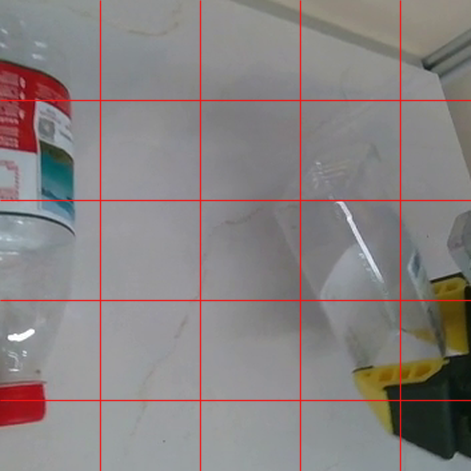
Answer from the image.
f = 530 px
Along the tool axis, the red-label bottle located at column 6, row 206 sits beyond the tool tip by 6.9 inches.
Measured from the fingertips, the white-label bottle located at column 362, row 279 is 9.3 inches away.
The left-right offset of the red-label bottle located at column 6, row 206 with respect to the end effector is 4.6 inches to the left.
